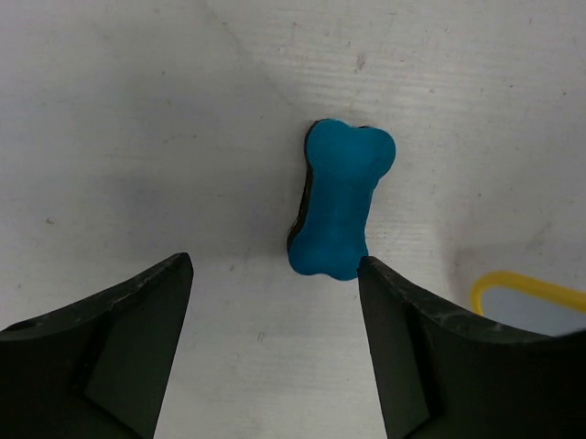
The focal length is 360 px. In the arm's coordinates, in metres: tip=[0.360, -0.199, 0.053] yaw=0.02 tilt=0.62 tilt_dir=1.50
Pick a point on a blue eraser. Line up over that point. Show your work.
Blue eraser: pixel (349, 157)
Spot straight below the gripper: (271, 236)
Gap right in the image: about 0.033 m
Gap up in the image: about 0.041 m
Image right, in the arm's axes = (cos(yaw), sin(yaw)) = (cos(0.02), sin(0.02)) = (1.000, 0.020)
Image up, in the arm's axes = (-sin(yaw), cos(yaw)) = (-0.020, 1.000)
Move = gap right * image right + gap up * image up = 0.033 * (1.000, 0.020) + 0.041 * (-0.020, 1.000) = (0.032, 0.042) m
Goal = tip + move = (0.360, -0.199) + (0.032, 0.042) = (0.392, -0.157) m
Length of the move = sqrt(0.032^2 + 0.042^2) = 0.053 m
Lined up before moving (within 0.02 m)? 0.053 >= 0.02, so no
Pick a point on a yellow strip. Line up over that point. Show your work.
Yellow strip: pixel (564, 296)
Spot straight below the gripper: (271, 236)
Gap right in the image: about 0.163 m
Gap up in the image: about -0.038 m
Image right, in the arm's axes = (cos(yaw), sin(yaw)) = (cos(0.02), sin(0.02)) = (1.000, 0.020)
Image up, in the arm's axes = (-sin(yaw), cos(yaw)) = (-0.020, 1.000)
Move = gap right * image right + gap up * image up = 0.163 * (1.000, 0.020) + (-0.038) * (-0.020, 1.000) = (0.164, -0.035) m
Goal = tip + move = (0.360, -0.199) + (0.164, -0.035) = (0.524, -0.234) m
Length of the move = sqrt(0.164^2 + (-0.035)^2) = 0.168 m
Lined up before moving (within 0.02 m)? 0.168 >= 0.02, so no
